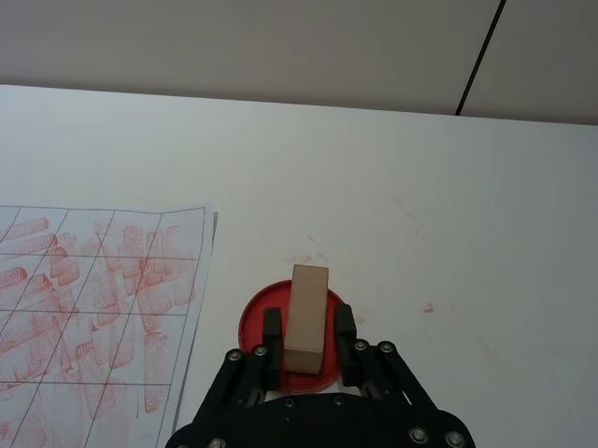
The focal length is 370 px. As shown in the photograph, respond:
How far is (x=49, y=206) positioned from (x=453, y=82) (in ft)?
1.122

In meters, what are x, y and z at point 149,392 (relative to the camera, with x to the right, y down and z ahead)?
(-0.076, 0.086, 0.186)

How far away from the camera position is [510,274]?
23.9 centimetres

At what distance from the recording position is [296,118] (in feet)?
1.081

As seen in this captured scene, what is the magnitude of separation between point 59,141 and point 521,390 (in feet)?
1.206

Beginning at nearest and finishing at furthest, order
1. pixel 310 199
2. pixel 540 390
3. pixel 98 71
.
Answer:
1. pixel 540 390
2. pixel 310 199
3. pixel 98 71

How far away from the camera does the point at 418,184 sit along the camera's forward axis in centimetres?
28.9

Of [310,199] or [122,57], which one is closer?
[310,199]

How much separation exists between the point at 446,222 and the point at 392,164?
0.217 feet

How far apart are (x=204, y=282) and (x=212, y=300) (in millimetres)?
14

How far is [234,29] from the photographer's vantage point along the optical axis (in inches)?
11.85

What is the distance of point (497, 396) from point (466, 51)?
0.861 feet

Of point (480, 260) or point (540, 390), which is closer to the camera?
point (540, 390)

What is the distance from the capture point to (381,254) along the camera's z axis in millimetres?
247

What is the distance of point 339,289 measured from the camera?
0.229 m

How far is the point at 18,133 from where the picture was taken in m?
0.303

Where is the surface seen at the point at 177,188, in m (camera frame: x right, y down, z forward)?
(-0.090, -0.027, 0.277)

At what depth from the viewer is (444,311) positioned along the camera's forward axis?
221 millimetres

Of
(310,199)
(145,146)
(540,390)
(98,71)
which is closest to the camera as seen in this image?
(540,390)

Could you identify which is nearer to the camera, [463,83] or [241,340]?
[241,340]

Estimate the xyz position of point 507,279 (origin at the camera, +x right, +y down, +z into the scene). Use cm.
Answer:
(13.6, 3.6, 23.7)

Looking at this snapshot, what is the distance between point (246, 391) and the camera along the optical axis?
13.1cm

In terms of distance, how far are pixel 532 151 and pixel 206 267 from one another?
289 millimetres
